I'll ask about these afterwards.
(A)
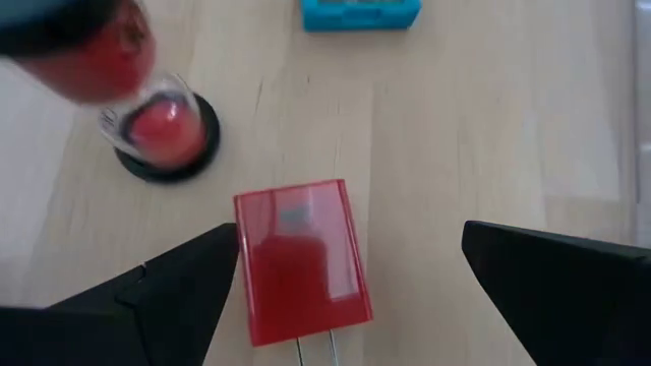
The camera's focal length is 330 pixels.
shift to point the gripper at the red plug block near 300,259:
left by 0.8 in / down by 0.6 in
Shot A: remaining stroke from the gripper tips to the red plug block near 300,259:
0.3 in
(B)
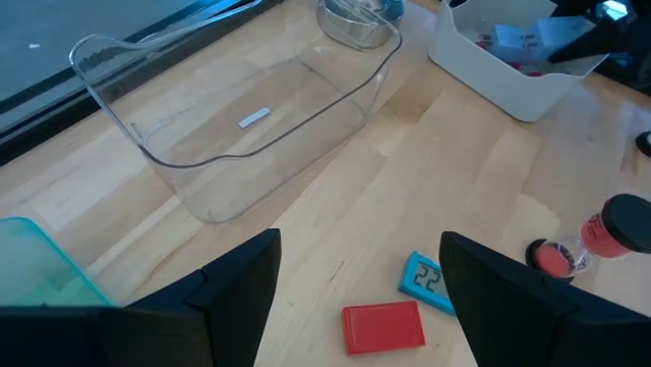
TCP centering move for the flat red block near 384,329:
right by 1.3 in / down by 5.4 in
